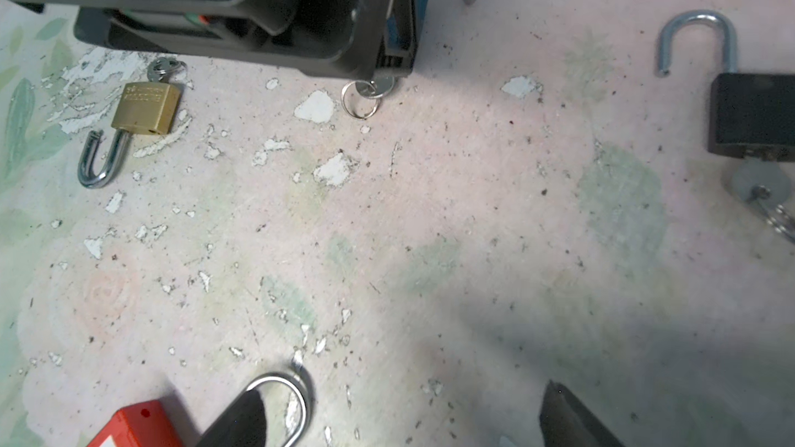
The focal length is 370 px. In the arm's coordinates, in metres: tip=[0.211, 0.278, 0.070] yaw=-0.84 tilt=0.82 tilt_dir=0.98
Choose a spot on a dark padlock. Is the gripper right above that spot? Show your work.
Dark padlock: at (769, 119)
Going straight down, the gripper lands at: (431, 376)
Error right in the picture ≈ 0.126 m
Error up in the picture ≈ 0.084 m
Picture right, in the arm's axes = (cos(yaw), sin(yaw)) = (cos(-0.84), sin(-0.84)) = (0.667, -0.745)
Picture up, in the arm's axes = (-sin(yaw), cos(yaw)) = (0.745, 0.667)
Move = error right × picture right + error up × picture up = 0.126 × (0.667, -0.745) + 0.084 × (0.745, 0.667) = (0.147, -0.038) m
Goal = tip + move = (0.211, 0.278) + (0.147, -0.038) = (0.358, 0.240) m
Distance to move = √(0.147² + (-0.038)²) = 0.152 m
Lined up (within 0.02 m)? 0.152 ≥ 0.02, so no
